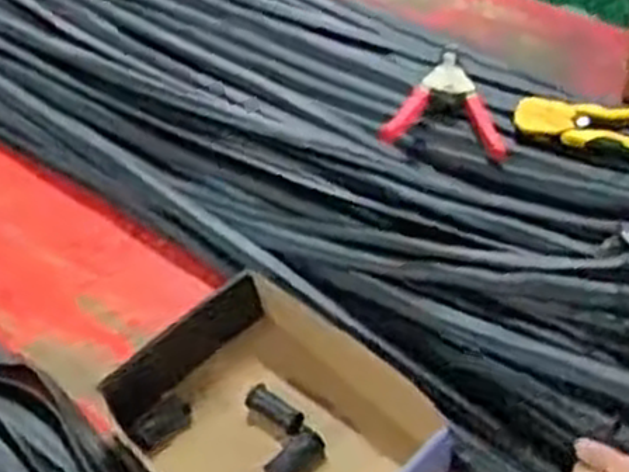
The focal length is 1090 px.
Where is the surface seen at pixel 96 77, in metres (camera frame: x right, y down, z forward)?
(-0.248, -0.180, 1.240)

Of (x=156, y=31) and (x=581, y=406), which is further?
(x=156, y=31)

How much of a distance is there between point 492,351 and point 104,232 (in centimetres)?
42.9

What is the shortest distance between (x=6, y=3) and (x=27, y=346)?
1.618 feet

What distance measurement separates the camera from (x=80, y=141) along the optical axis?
3.910 ft

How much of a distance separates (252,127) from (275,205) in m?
0.123

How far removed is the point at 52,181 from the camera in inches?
46.04

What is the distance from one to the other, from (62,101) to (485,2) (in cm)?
50.4

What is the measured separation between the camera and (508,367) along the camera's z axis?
0.913 metres

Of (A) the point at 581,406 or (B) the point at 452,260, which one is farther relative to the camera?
(B) the point at 452,260

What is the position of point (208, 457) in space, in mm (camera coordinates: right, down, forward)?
(-90, 188, 938)

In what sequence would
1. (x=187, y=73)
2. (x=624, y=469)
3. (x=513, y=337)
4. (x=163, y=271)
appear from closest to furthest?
1. (x=624, y=469)
2. (x=513, y=337)
3. (x=163, y=271)
4. (x=187, y=73)

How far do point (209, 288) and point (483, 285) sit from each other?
0.891 ft

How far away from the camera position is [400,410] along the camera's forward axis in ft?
3.061

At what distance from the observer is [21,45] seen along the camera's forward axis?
50.67 inches

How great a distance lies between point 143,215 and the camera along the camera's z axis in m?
1.112

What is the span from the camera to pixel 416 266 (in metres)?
0.988

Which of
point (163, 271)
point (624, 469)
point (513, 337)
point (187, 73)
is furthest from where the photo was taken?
point (187, 73)

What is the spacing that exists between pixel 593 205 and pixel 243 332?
0.346 metres

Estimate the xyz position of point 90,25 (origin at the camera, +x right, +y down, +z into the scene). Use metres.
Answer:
(-0.264, -0.248, 1.284)

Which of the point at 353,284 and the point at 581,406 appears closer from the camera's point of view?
the point at 581,406

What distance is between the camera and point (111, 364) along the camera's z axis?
998mm

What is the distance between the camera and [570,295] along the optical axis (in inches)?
35.71
